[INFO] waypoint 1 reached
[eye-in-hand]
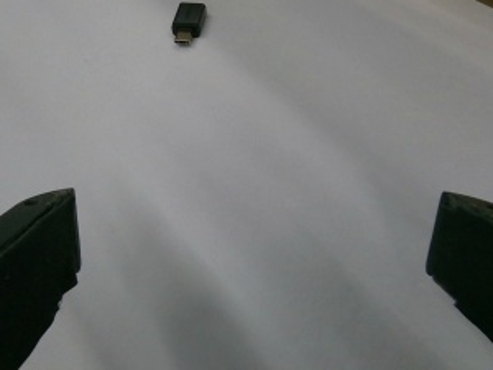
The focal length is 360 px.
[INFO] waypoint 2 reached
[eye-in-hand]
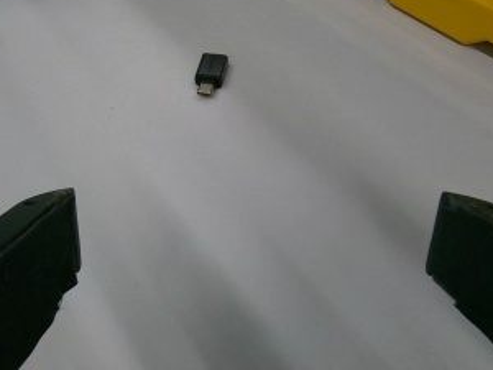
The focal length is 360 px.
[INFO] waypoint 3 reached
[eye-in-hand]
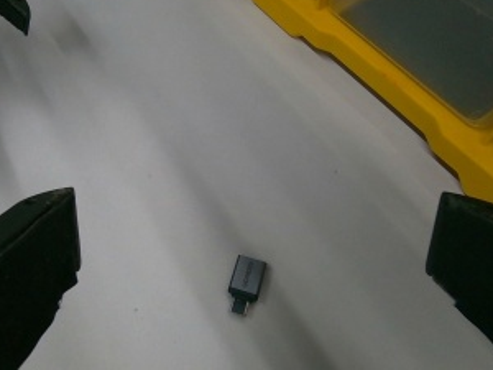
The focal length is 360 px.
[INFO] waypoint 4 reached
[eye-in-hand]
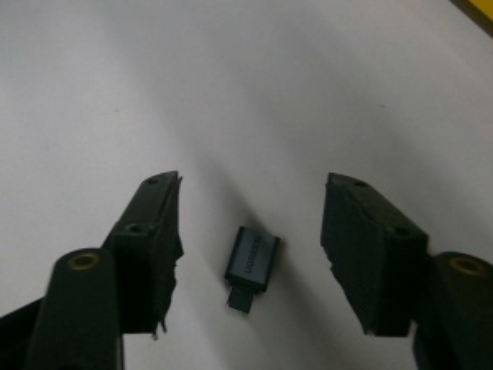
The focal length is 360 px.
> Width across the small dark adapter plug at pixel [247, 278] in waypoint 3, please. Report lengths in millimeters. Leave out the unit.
15
